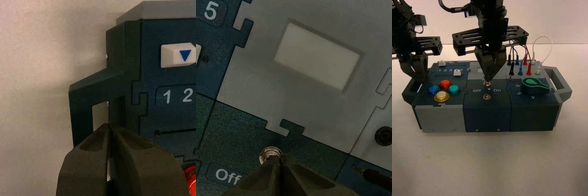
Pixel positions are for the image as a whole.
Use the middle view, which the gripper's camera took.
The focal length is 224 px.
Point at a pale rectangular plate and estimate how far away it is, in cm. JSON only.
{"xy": [317, 55], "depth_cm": 14.3}
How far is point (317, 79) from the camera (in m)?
0.147
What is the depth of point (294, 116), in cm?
15.4
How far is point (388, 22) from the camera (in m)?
0.137
